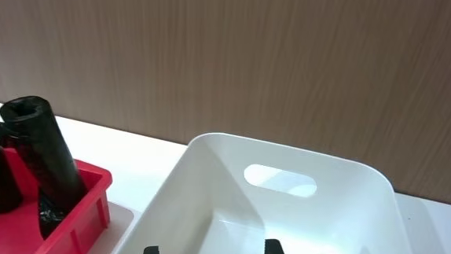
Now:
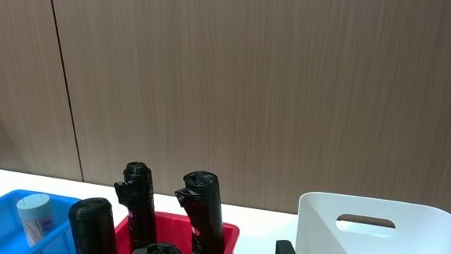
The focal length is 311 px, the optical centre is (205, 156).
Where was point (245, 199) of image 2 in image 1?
[162, 129]
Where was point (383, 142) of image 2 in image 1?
[332, 67]
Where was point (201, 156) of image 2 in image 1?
[105, 71]
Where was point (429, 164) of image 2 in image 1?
[386, 102]
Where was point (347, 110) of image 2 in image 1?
[288, 16]
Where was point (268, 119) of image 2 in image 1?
[184, 23]
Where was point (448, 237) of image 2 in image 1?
[375, 205]
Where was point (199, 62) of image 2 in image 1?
out of view
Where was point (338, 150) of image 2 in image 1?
[273, 74]
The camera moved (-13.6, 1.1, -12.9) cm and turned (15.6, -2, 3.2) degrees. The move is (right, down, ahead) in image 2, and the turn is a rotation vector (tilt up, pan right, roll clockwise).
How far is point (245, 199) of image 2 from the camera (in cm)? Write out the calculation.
Same point in image 1: (162, 129)
Lens distortion: small
Corrected for the turn = (162, 129) rotated by (-15.6, 2, -3.2) degrees = (173, 217)
Parallax in x = 173 - 245 = -72 px
Pixels from centre = 173 - 205 = -32 px
Depth = (focal length * move right - pixels from centre * move ahead) / parallax = (311 * (-13.6) - (-32) * (-12.9)) / (-72) = (-4229.6 - 412.8) / (-72) = -4642.4 / (-72) = 64.5 cm
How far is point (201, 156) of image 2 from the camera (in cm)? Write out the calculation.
Same point in image 1: (105, 71)
Lens distortion: small
Corrected for the turn = (105, 71) rotated by (-15.6, 2, -3.2) degrees = (118, 163)
Parallax in x = 118 - 201 = -83 px
Pixels from centre = 118 - 205 = -87 px
Depth = (focal length * move right - pixels from centre * move ahead) / parallax = (311 * (-13.6) - (-87) * (-12.9)) / (-83) = (-4229.6 - 1122.3) / (-83) = -5351.9 / (-83) = 64.5 cm
